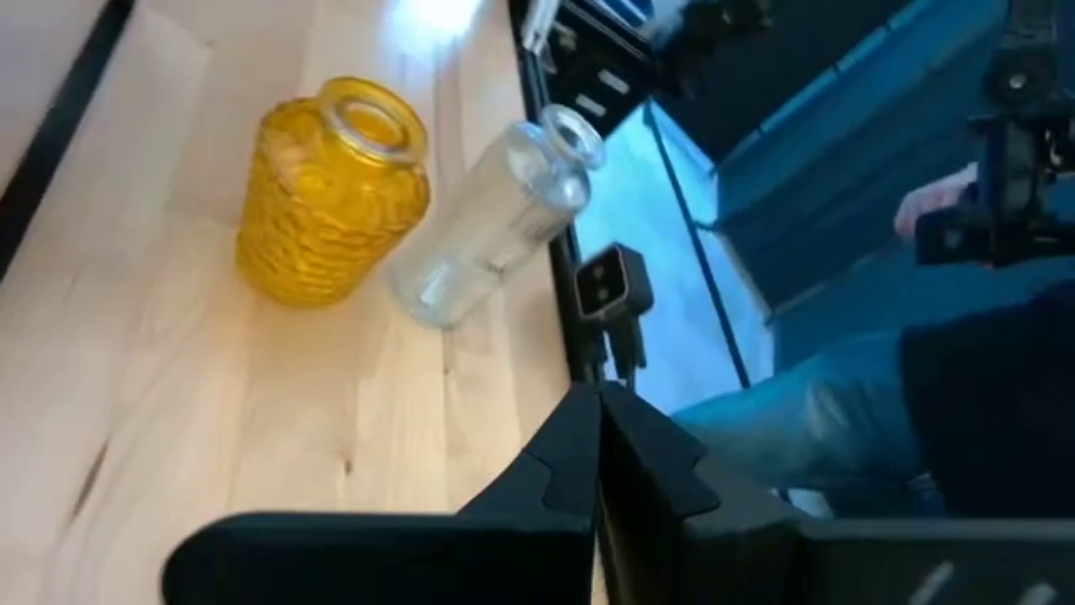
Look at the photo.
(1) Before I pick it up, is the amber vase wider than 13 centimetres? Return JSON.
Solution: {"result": false}
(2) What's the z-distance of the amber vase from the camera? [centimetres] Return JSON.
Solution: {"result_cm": 21.5}
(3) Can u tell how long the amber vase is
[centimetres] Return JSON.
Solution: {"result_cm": 10.5}
